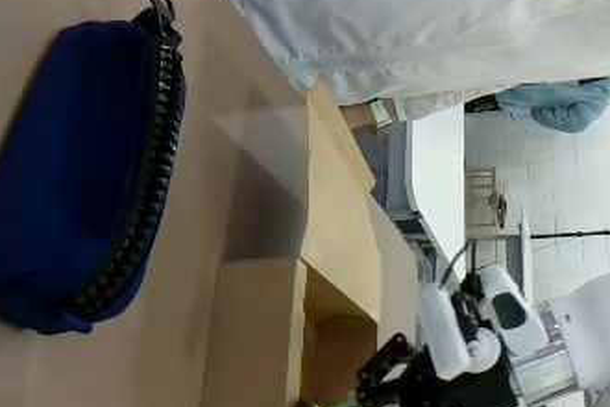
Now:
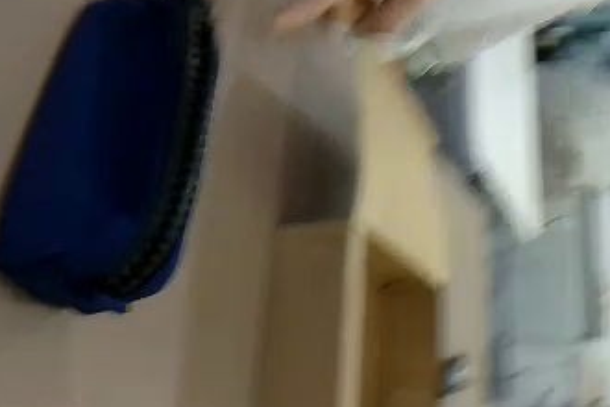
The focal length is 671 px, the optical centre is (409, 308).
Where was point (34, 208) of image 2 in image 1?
[5, 228]
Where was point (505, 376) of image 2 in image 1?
out of view
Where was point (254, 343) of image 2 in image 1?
[199, 374]
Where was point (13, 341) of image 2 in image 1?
out of view
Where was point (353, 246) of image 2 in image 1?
[298, 283]
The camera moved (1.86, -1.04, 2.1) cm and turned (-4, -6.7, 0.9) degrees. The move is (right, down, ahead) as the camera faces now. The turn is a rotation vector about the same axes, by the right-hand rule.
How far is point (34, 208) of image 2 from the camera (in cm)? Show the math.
Same point in image 1: (5, 228)
Lens distortion: too large to triangulate
Depth ~ 32.4 cm
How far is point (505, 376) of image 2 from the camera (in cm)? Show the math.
Same point in image 1: out of view, so can't triangulate
Depth ~ 426.8 cm
